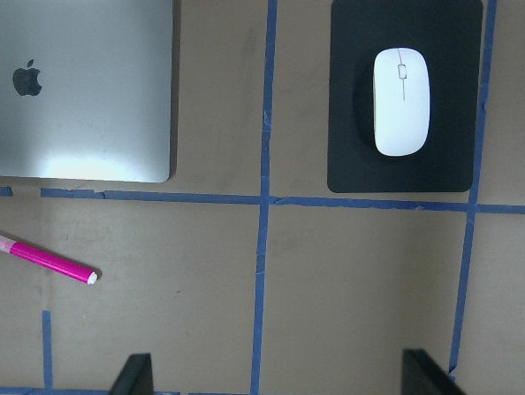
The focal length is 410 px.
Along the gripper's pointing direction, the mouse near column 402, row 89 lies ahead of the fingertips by 287 millimetres.
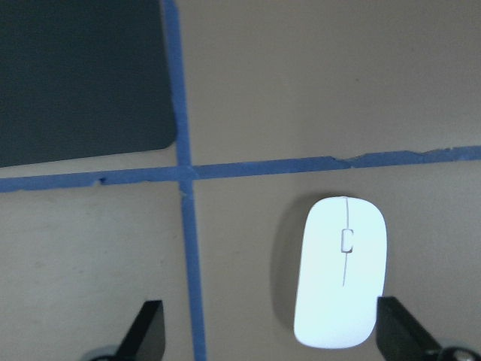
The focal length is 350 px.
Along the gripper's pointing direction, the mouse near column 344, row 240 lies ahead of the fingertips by 76 millimetres.
